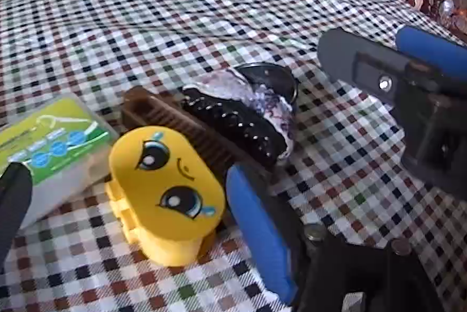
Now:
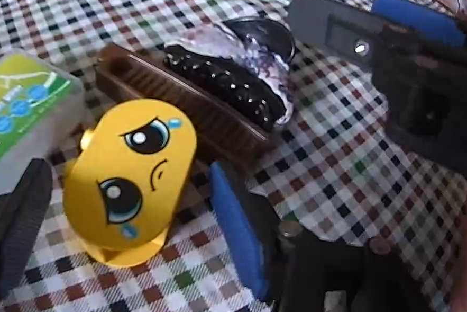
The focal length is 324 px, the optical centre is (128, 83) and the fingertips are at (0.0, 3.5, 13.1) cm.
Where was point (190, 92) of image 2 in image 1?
[202, 132]
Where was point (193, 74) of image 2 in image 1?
[206, 114]
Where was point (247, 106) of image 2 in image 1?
[252, 142]
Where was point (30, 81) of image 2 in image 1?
[73, 126]
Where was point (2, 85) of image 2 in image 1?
[48, 124]
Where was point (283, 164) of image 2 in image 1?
[286, 195]
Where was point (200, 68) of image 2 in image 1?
[213, 109]
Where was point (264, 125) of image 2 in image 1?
[266, 160]
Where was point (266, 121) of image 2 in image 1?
[268, 156]
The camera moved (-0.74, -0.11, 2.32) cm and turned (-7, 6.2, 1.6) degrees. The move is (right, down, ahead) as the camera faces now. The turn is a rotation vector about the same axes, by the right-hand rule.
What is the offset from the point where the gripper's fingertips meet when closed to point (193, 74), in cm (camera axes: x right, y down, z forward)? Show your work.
Same point in image 1: (206, 114)
Lens distortion: small
With the camera's turn undone = (206, 114) rotated by (7, -6.2, -1.6) degrees = (170, 72)
Disparity in x = 170 - 193 = -23 px
Pixels from centre = 170 - 128 = 42 px
Depth = (focal length * move right - pixels from centre * move ahead) / disparity = (324 * (-0.74) - 42 * 2.32) / (-23) = (-239.76 - 97.44) / (-23) = -337.2 / (-23) = 14.7 cm
Right of the camera = (x - centre x) * depth / focal length = (193 - 128) * 14.7 / 324 = 2.9 cm
Down from the camera = (y - centre y) * depth / focal length = (74 - 83) * 14.7 / 324 = -0.4 cm
From the fingertips = (right, down, depth) - fingertips = (2.9, -0.4, 14.7) - (0.0, 3.5, 13.1) = (2.9, -3.9, 1.6) cm
Between the fingers? no
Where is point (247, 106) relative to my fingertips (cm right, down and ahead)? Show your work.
Same point in image 1: (252, 142)
Lens distortion: too large to triangulate
Depth by eye: about 14.1 cm
Right of the camera: about 5.4 cm
Down from the camera: about 1.0 cm
From the fingertips = (right, down, depth) - fingertips = (5.4, 1.0, 14.1) - (0.0, 3.5, 13.1) = (5.4, -2.5, 1.0) cm
Between the fingers? no
